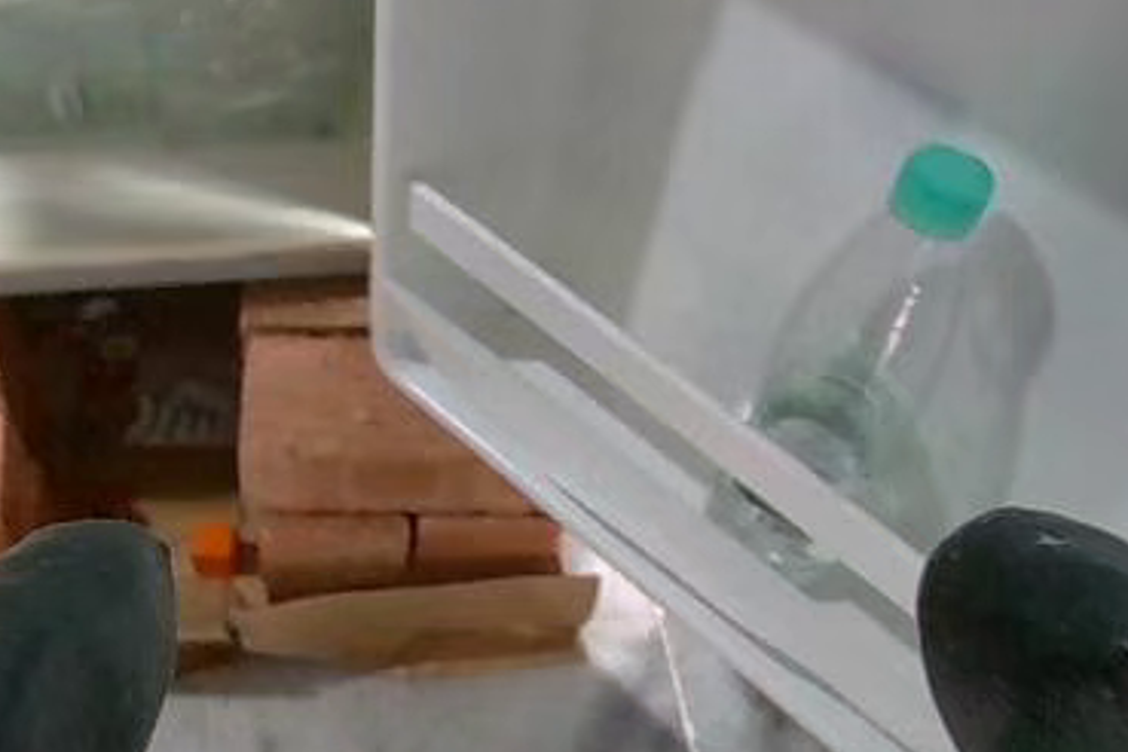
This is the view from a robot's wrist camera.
Would the bottle at (897, 371) survive a crop that discards the left half of the image? -> yes
If you spun the picture half a turn, which of the bottle at (897, 371) or the green cap at (946, 188) would sit higher in the frame? -> the bottle
